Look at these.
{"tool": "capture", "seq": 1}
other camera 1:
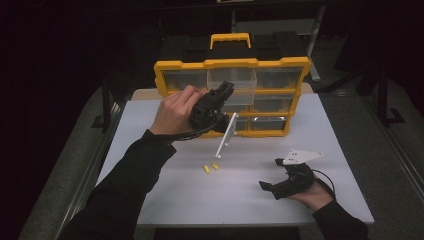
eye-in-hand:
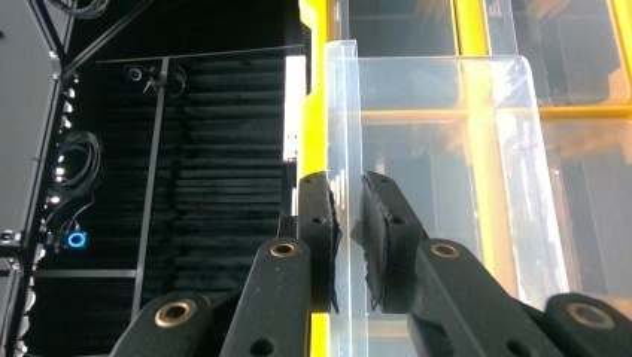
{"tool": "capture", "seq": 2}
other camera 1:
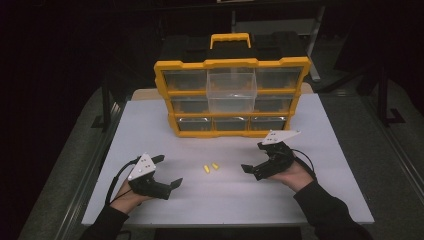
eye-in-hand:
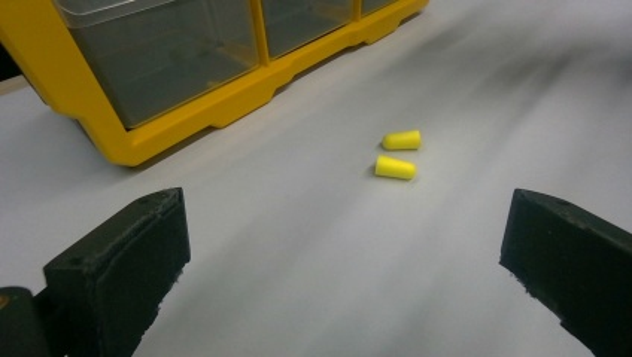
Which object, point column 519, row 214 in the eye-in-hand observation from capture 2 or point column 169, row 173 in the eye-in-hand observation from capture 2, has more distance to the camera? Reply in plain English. For point column 519, row 214 in the eye-in-hand observation from capture 2 versus point column 169, row 173 in the eye-in-hand observation from capture 2, the deeper object is point column 169, row 173 in the eye-in-hand observation from capture 2.
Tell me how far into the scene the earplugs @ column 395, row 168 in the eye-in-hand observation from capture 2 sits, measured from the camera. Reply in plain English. The camera is separated from the earplugs @ column 395, row 168 in the eye-in-hand observation from capture 2 by 0.20 meters.
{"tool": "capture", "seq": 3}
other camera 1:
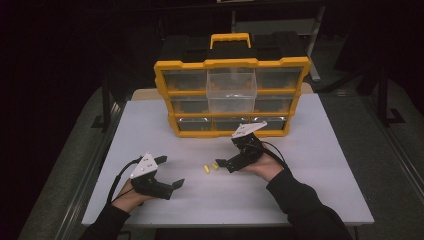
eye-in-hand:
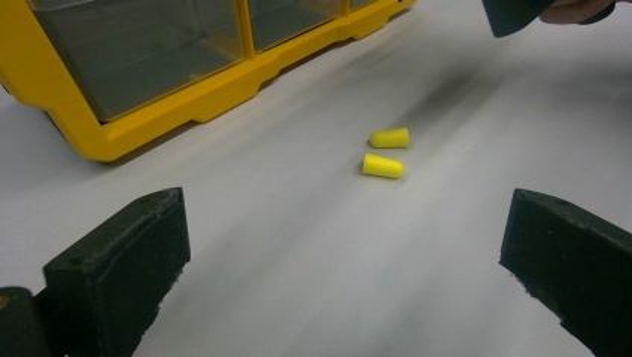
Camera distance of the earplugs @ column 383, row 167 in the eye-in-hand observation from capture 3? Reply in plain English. Looking through the camera, the earplugs @ column 383, row 167 in the eye-in-hand observation from capture 3 is about 0.19 meters away.
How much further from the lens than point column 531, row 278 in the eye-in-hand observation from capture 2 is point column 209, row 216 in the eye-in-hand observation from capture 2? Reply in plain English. Measured from the camera, point column 209, row 216 in the eye-in-hand observation from capture 2 sits behind point column 531, row 278 in the eye-in-hand observation from capture 2 by 0.12 meters.
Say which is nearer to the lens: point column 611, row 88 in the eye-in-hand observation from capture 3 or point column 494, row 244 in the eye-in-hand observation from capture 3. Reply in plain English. For point column 611, row 88 in the eye-in-hand observation from capture 3 versus point column 494, row 244 in the eye-in-hand observation from capture 3, closer to the camera is point column 494, row 244 in the eye-in-hand observation from capture 3.
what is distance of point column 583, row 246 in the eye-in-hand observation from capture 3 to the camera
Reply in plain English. The distance between the lens and point column 583, row 246 in the eye-in-hand observation from capture 3 is 0.06 meters.
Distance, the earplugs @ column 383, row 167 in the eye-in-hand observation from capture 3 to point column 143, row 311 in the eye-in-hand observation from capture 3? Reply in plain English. Measured point to point, the earplugs @ column 383, row 167 in the eye-in-hand observation from capture 3 and point column 143, row 311 in the eye-in-hand observation from capture 3 are 0.15 meters apart.
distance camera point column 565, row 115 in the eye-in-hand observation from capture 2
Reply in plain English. Point column 565, row 115 in the eye-in-hand observation from capture 2 appears at a camera distance of 0.25 meters.
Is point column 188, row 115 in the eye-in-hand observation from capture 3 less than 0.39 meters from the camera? Yes
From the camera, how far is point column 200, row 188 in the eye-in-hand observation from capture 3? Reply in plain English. The depth at point column 200, row 188 in the eye-in-hand observation from capture 3 is 0.20 meters.
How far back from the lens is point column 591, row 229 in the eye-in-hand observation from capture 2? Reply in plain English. The distance between the lens and point column 591, row 229 in the eye-in-hand observation from capture 2 is 0.06 meters.
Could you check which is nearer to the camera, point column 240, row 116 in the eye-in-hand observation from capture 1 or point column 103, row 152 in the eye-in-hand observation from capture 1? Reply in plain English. Out of point column 240, row 116 in the eye-in-hand observation from capture 1 and point column 103, row 152 in the eye-in-hand observation from capture 1, closest to the camera is point column 103, row 152 in the eye-in-hand observation from capture 1.
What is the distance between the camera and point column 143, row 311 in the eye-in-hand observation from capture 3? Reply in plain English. The camera is separated from point column 143, row 311 in the eye-in-hand observation from capture 3 by 0.07 meters.
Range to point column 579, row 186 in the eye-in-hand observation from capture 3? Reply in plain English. Point column 579, row 186 in the eye-in-hand observation from capture 3 has a depth from the camera of 0.20 meters.
